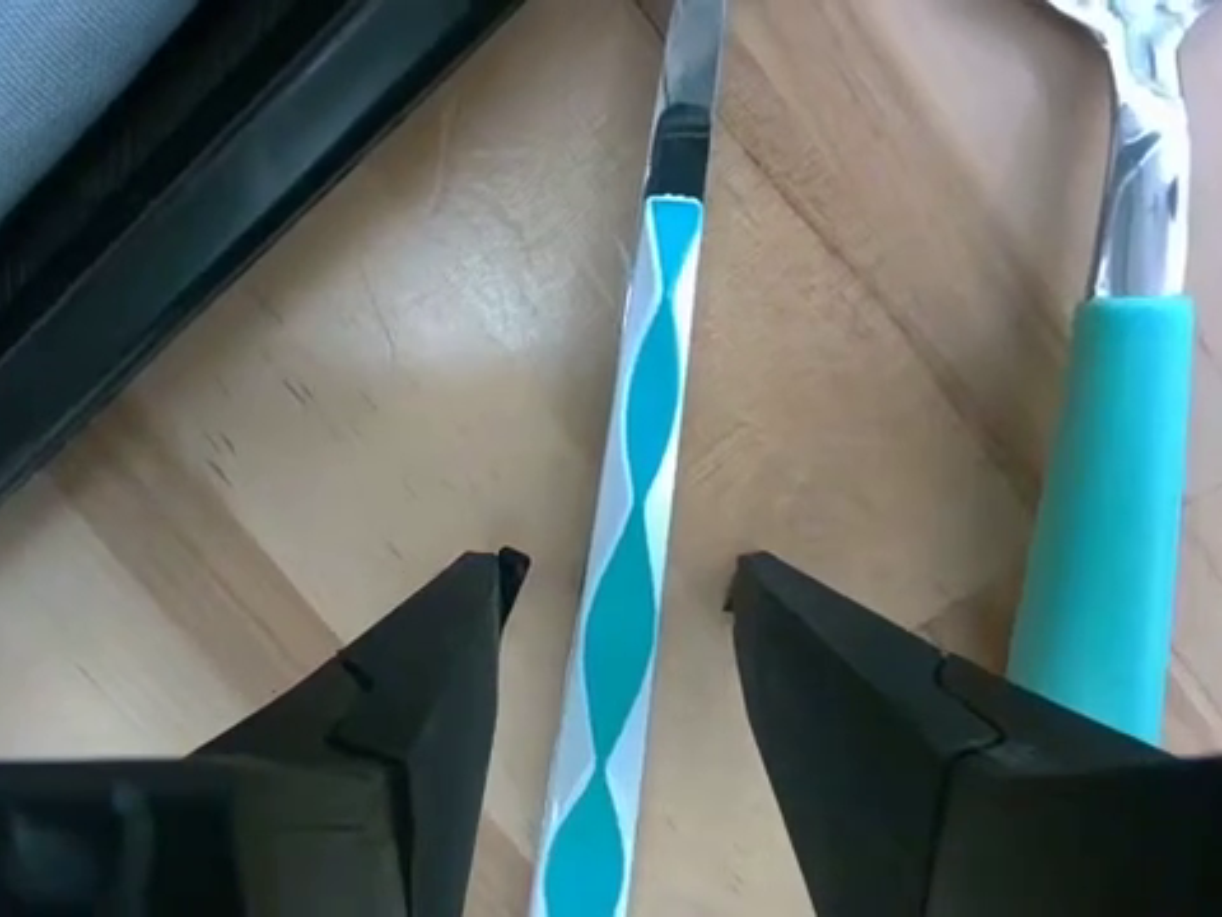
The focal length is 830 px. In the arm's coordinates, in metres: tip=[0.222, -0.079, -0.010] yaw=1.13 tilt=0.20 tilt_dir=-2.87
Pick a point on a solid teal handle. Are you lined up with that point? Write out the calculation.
Solid teal handle: at (1090, 485)
Where the gripper would land: (631, 598)
Error right in the picture: about 0.051 m
Error up in the picture: about 0.019 m
Picture right, in the arm's axes = (cos(yaw), sin(yaw)) = (cos(1.13), sin(1.13)) = (0.427, 0.904)
Picture up, in the arm's axes = (-sin(yaw), cos(yaw)) = (-0.904, 0.427)
Move = error right * picture right + error up * picture up = 0.051 * (0.427, 0.904) + 0.019 * (-0.904, 0.427) = (0.005, 0.054) m
Target = tip + move = (0.222, -0.079) + (0.005, 0.054) = (0.227, -0.025) m
Length of the move = sqrt(0.005^2 + 0.054^2) = 0.054 m
Lined up (within 0.02 m)? 0.054 >= 0.02, so no
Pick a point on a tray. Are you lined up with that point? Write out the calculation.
Tray: at (128, 281)
Where the gripper would land: (631, 598)
Error right in the picture: about -0.057 m
Error up in the picture: about 0.042 m
Picture right, in the arm's axes = (cos(yaw), sin(yaw)) = (cos(1.13), sin(1.13)) = (0.427, 0.904)
Picture up, in the arm's axes = (-sin(yaw), cos(yaw)) = (-0.904, 0.427)
Move = error right * picture right + error up * picture up = -0.057 * (0.427, 0.904) + 0.042 * (-0.904, 0.427) = (-0.062, -0.034) m
Target = tip + move = (0.222, -0.079) + (-0.062, -0.034) = (0.160, -0.113) m
Length of the move = sqrt((-0.062)^2 + (-0.034)^2) = 0.071 m
Lined up (within 0.02 m)? 0.071 >= 0.02, so no
